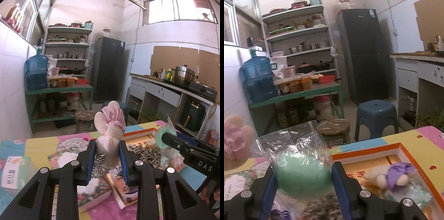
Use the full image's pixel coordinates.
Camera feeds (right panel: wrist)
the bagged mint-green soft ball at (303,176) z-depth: 99 mm.
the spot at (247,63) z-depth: 1087 mm.
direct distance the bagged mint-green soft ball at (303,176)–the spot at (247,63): 1304 mm.
